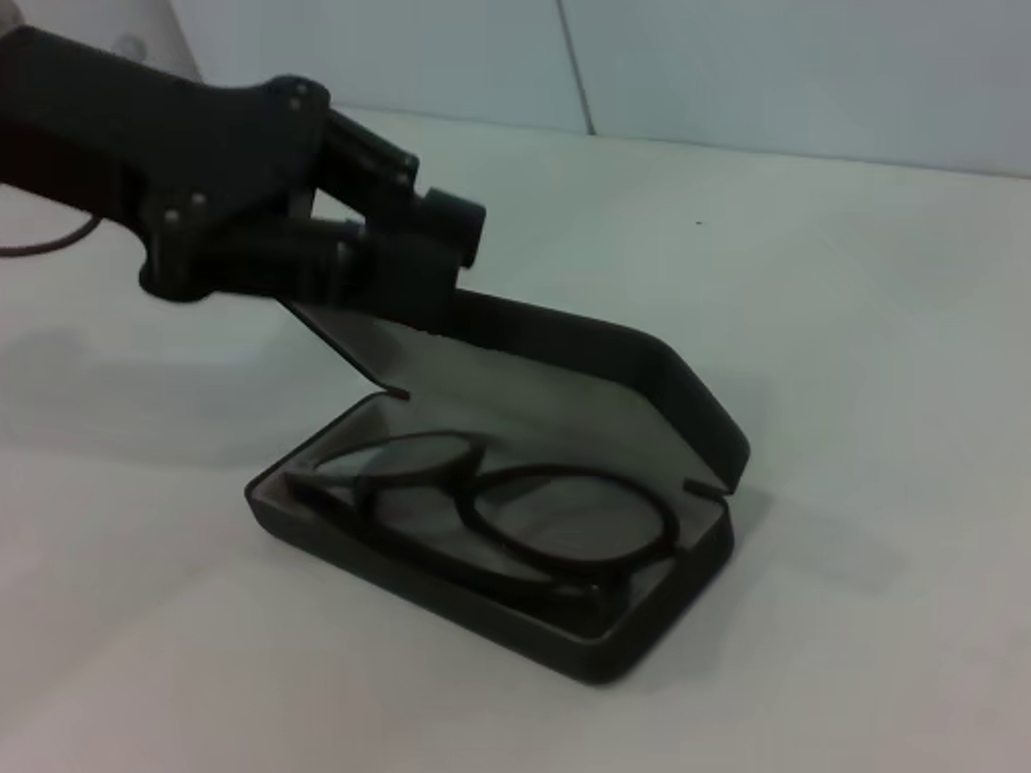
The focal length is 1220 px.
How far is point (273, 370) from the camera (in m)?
0.532
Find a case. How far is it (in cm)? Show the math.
Position in the image: (557, 386)
Opposite edges: (463, 624), (541, 308)
Span in the image = sqrt((541 - 463)**2 + (624 - 308)**2) = 325 px
True span ~ 9.9 cm
Depth = focal length * true span / span in the image = 1220 * 9.9 / 325 = 37.2 cm
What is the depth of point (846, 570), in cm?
35.9
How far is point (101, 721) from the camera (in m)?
0.366
